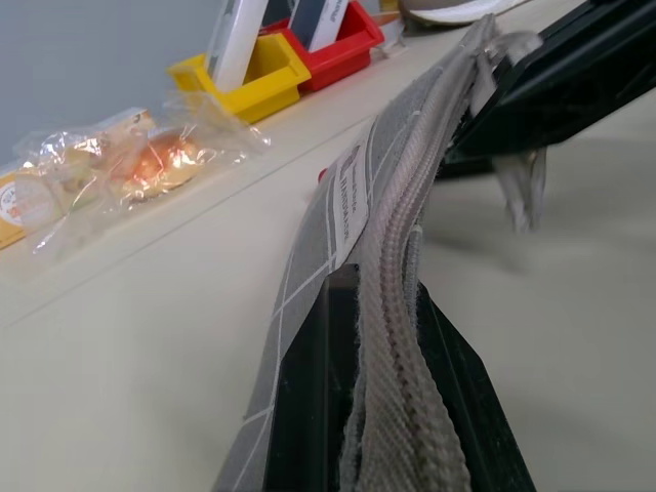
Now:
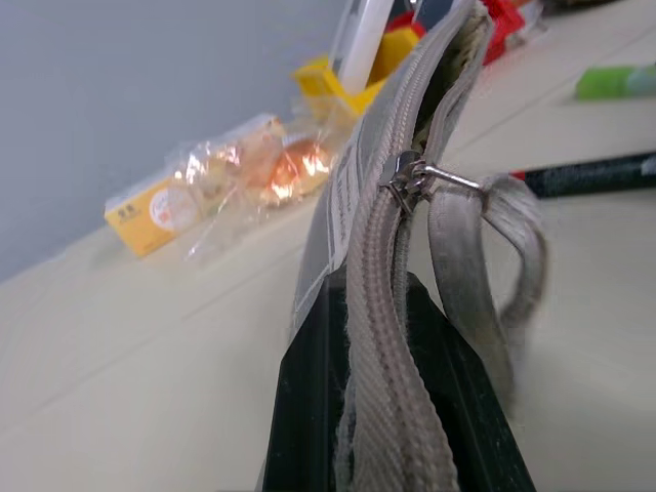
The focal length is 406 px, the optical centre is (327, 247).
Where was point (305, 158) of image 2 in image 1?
[171, 151]
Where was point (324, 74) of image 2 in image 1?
[196, 70]
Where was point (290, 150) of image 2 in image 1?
[155, 143]
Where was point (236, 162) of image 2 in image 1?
[98, 154]
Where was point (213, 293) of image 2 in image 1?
[64, 287]
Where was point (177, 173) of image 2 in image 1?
[27, 164]
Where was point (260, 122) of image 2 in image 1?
[129, 115]
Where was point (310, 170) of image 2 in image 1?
[175, 163]
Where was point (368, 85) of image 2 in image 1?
[245, 85]
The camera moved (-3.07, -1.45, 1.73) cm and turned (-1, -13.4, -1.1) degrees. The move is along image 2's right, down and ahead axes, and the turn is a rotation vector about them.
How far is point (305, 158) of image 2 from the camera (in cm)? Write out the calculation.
In image 1: (171, 151)
Lens distortion: small
With the camera's turn undone = (171, 151) rotated by (1, 13.4, 1.1) degrees = (274, 147)
Parallax in x = 274 - 305 = -31 px
Pixels from centre = 274 - 327 = -53 px
Depth = (focal length * move right - pixels from centre * move ahead) / parallax = (406 * (-3.07) - (-53) * 1.73) / (-31) = (-1246.42 - (-91.69)) / (-31) = -1154.73 / (-31) = 37.2 cm
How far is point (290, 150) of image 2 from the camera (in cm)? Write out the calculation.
In image 1: (155, 143)
Lens distortion: small
With the camera's turn undone = (155, 143) rotated by (1, 13.4, 1.1) degrees = (260, 140)
Parallax in x = 260 - 290 = -30 px
Pixels from centre = 260 - 327 = -67 px
Depth = (focal length * move right - pixels from centre * move ahead) / parallax = (406 * (-3.07) - (-67) * 1.73) / (-30) = (-1246.42 - (-115.91)) / (-30) = -1130.51 / (-30) = 37.7 cm
